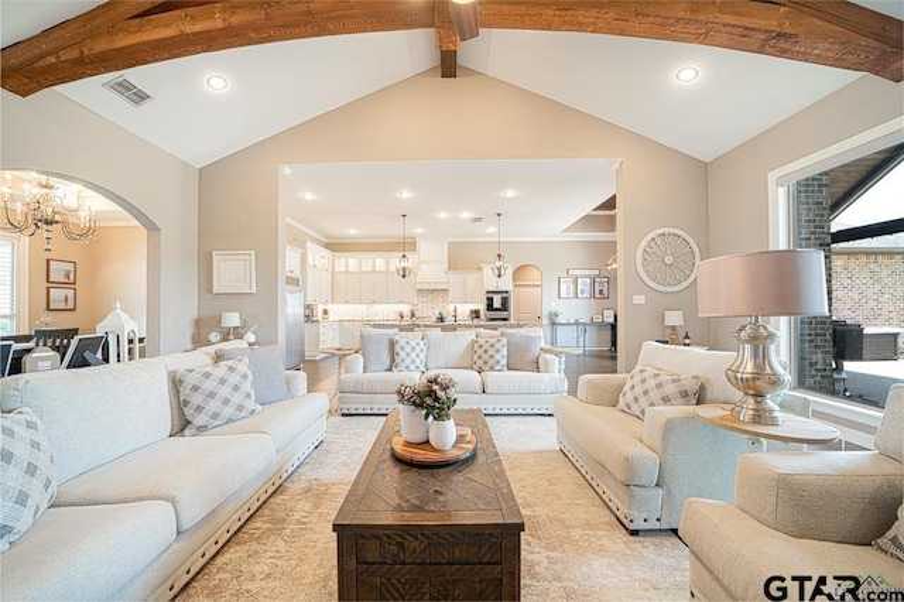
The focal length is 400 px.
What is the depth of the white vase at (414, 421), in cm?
207.2
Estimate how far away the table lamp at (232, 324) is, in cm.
484.4
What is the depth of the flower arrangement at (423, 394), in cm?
202.1
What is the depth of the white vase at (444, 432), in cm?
199.2
